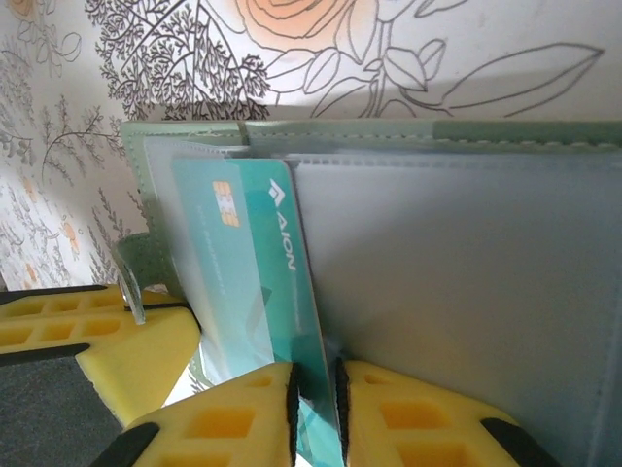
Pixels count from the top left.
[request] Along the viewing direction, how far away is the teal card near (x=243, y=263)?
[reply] about 10.2 cm
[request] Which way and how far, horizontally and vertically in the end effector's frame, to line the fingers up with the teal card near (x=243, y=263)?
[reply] left by 2.0 cm and up by 2.1 cm
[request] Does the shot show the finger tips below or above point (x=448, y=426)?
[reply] above
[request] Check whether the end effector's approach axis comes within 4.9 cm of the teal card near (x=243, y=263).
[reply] yes
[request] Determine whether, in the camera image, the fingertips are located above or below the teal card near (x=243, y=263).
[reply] below
